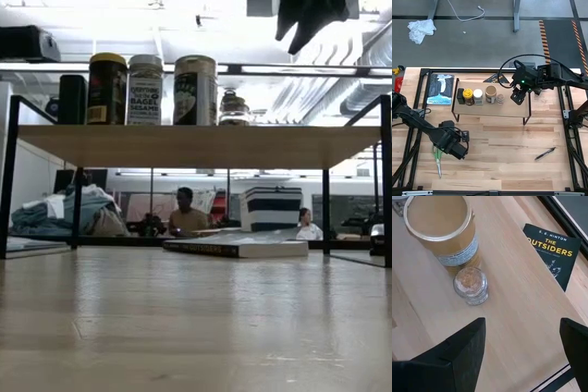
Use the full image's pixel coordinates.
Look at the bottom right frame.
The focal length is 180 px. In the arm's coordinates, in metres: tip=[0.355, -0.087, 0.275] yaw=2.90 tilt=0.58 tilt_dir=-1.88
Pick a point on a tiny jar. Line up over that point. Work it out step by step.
Tiny jar: pixel (470, 286)
Where the gripper would land: (510, 330)
Error right in the picture ≈ -0.048 m
Error up in the picture ≈ 0.047 m
Picture right, in the arm's axes = (cos(yaw), sin(yaw)) = (cos(2.90), sin(2.90)) = (-0.971, 0.239)
Picture up, in the arm's axes = (-sin(yaw), cos(yaw)) = (-0.239, -0.971)
Move = error right * picture right + error up * picture up = -0.048 * (-0.971, 0.239) + 0.047 * (-0.239, -0.971) = (0.035, -0.057) m
Goal = tip + move = (0.355, -0.087) + (0.035, -0.057) = (0.390, -0.144) m
Distance to move = sqrt(0.035^2 + (-0.057)^2) = 0.067 m
Lined up before the move (within 0.02 m)? 0.067 >= 0.02, so no
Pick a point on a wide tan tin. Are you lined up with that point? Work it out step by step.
Wide tan tin: pixel (441, 231)
Where the gripper would land: (510, 330)
Error right in the picture ≈ -0.066 m
Error up in the picture ≈ 0.081 m
Picture right, in the arm's axes = (cos(yaw), sin(yaw)) = (cos(2.90), sin(2.90)) = (-0.971, 0.239)
Picture up, in the arm's axes = (-sin(yaw), cos(yaw)) = (-0.239, -0.971)
Move = error right * picture right + error up * picture up = -0.066 * (-0.971, 0.239) + 0.081 * (-0.239, -0.971) = (0.045, -0.094) m
Goal = tip + move = (0.355, -0.087) + (0.045, -0.094) = (0.400, -0.181) m
Distance to move = sqrt(0.045^2 + (-0.094)^2) = 0.104 m
Lined up (within 0.02 m)? 0.104 >= 0.02, so no
